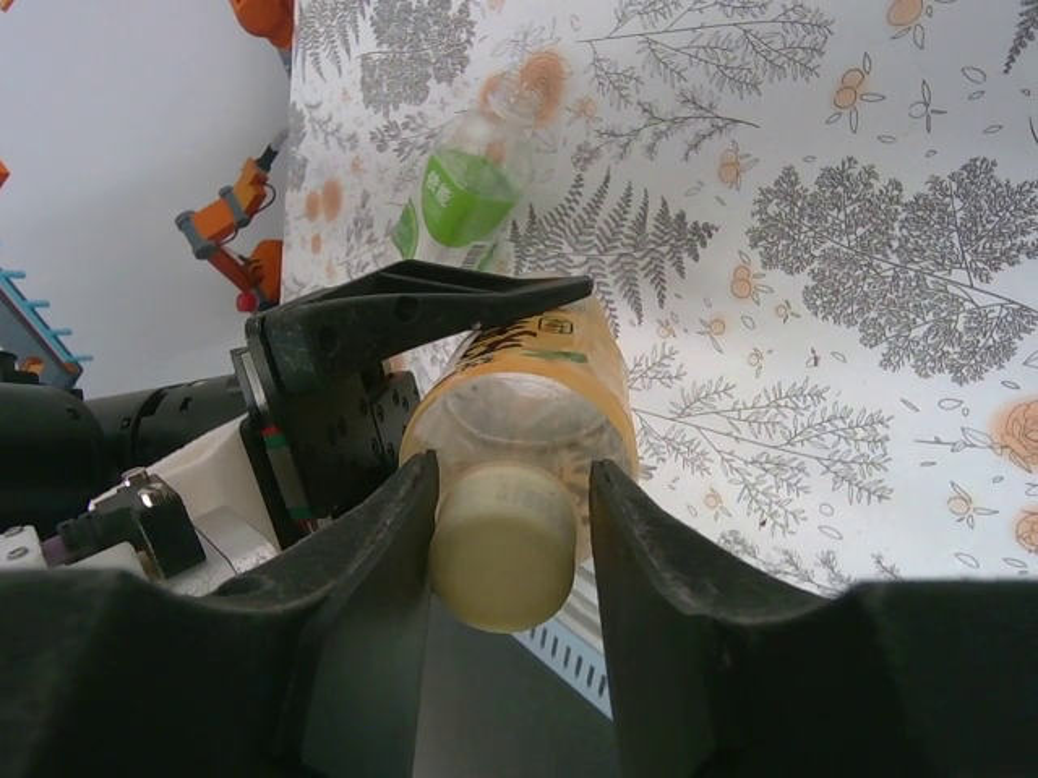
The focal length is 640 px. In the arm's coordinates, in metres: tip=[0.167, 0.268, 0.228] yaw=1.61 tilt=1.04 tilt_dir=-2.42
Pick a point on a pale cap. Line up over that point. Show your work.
Pale cap: at (503, 559)
Spot straight below the gripper: (540, 462)
Error right in the picture: about 0.018 m (as if seen from straight overhead; perspective puts the point's pixel left of the landing spot)
Error up in the picture: about -0.012 m
Picture right, in the arm's axes = (cos(yaw), sin(yaw)) = (cos(1.61), sin(1.61)) = (-0.039, 0.999)
Picture up, in the arm's axes = (-sin(yaw), cos(yaw)) = (-0.999, -0.039)
Move = error right * picture right + error up * picture up = 0.018 * (-0.039, 0.999) + (-0.012) * (-0.999, -0.039) = (0.011, 0.018) m
Target = tip + move = (0.167, 0.268) + (0.011, 0.018) = (0.178, 0.286) m
Length of the move = sqrt(0.011^2 + 0.018^2) = 0.021 m
Already lined up (within 0.02 m)? 0.021 >= 0.02, so no
